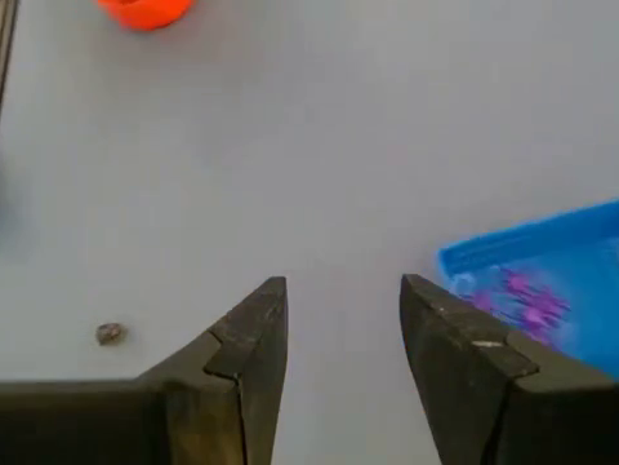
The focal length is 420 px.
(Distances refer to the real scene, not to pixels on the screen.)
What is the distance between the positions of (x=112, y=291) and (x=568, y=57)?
0.457m

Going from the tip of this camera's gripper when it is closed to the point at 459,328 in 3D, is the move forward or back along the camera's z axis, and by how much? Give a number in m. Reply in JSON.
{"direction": "back", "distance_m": 0.035}

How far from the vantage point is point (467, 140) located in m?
0.365

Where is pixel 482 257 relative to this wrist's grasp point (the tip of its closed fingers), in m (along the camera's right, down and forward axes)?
(0.120, 0.001, 0.202)

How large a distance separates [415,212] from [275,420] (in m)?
0.287

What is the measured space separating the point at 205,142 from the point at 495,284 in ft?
0.930

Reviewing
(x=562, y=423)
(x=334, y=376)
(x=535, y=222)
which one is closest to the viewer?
(x=562, y=423)

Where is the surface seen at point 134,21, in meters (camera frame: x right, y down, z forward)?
(-0.182, -0.219, 0.425)

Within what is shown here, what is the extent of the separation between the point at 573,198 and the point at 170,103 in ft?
1.229

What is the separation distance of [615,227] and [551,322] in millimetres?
83

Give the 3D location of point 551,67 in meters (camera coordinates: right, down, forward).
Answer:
(0.216, -0.147, 0.374)

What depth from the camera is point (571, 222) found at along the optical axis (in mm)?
289

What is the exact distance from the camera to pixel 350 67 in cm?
40.1

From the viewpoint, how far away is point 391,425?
0.307 metres

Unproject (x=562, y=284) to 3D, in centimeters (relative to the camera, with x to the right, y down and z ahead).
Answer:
(19.2, 4.0, 31.9)

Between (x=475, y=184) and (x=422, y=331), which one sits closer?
(x=422, y=331)

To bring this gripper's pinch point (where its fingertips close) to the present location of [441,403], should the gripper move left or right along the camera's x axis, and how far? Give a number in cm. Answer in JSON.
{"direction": "right", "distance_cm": 1.8}

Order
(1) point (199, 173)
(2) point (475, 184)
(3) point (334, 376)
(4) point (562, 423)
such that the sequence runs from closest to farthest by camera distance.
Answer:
(4) point (562, 423), (3) point (334, 376), (2) point (475, 184), (1) point (199, 173)

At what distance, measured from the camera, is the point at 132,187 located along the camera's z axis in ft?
1.289

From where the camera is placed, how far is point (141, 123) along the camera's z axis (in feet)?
1.356

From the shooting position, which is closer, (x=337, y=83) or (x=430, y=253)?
(x=430, y=253)

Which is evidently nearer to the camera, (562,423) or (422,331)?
(562,423)

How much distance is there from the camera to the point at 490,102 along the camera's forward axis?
0.372m

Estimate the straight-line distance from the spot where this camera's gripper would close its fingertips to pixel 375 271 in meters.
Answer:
0.237

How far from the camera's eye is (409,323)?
9.8cm

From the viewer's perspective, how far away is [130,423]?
34mm

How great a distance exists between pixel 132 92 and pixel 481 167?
1.145ft
